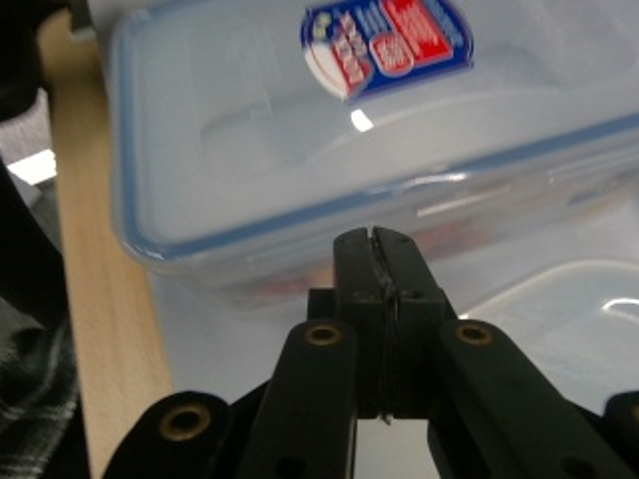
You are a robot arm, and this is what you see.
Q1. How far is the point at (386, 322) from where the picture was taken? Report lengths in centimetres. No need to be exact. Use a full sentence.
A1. Measured from the camera, the point at (386, 322) is 8cm away.

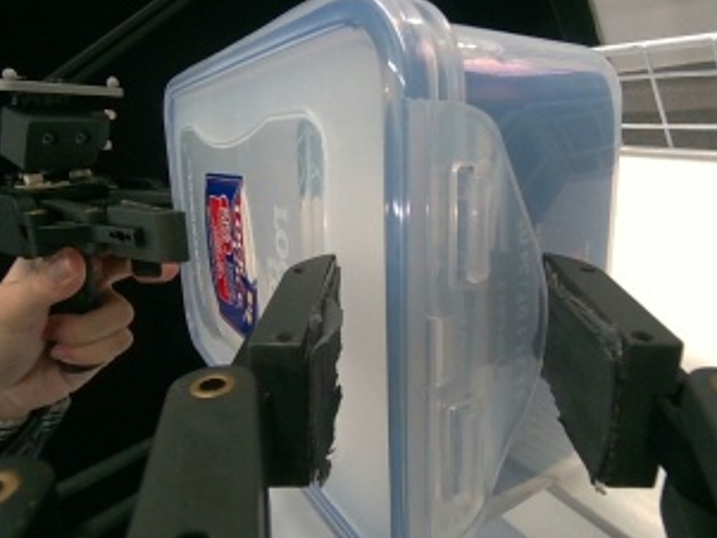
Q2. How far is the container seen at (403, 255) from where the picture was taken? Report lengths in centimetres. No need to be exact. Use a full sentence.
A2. Measured from the camera, the container seen at (403, 255) is 9cm away.

